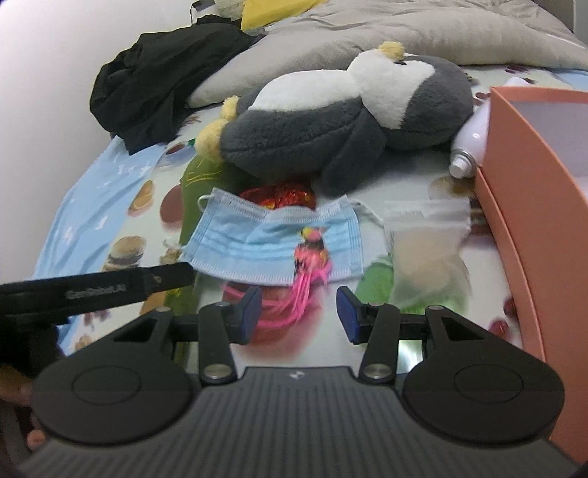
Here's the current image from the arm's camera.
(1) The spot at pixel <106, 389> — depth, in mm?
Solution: Approximately 41 mm
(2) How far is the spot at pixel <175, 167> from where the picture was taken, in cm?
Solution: Approximately 45.1 cm
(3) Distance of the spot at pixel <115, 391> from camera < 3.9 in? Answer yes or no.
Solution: Yes
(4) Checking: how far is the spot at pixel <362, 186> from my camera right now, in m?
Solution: Approximately 0.296 m
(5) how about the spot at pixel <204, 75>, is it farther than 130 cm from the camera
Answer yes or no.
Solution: No
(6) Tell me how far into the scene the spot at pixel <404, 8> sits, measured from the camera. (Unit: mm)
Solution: Approximately 526 mm
